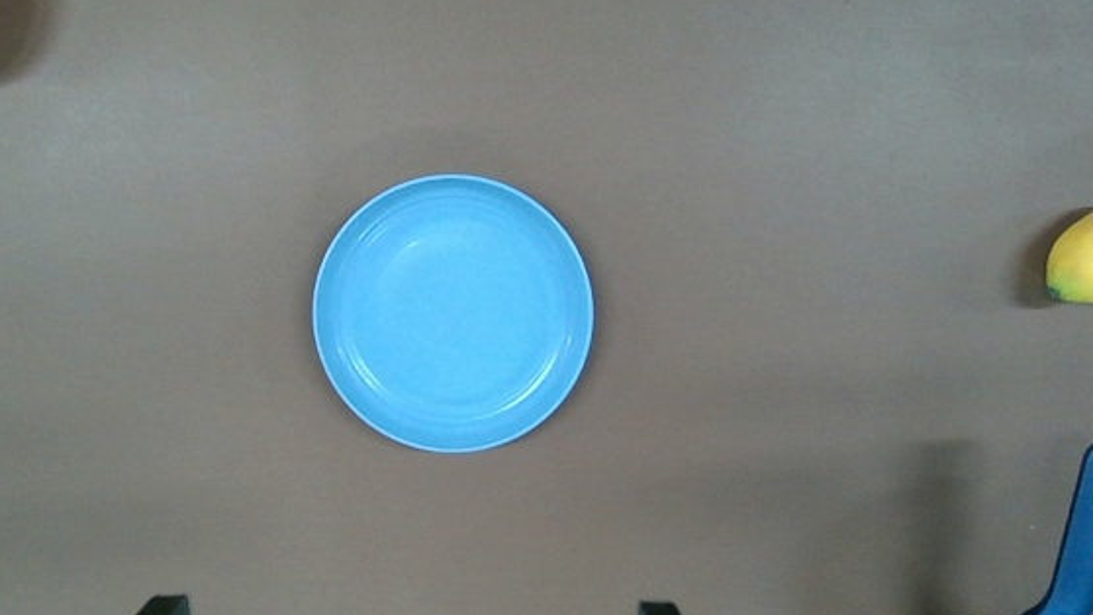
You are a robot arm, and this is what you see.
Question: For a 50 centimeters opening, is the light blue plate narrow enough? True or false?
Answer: True.

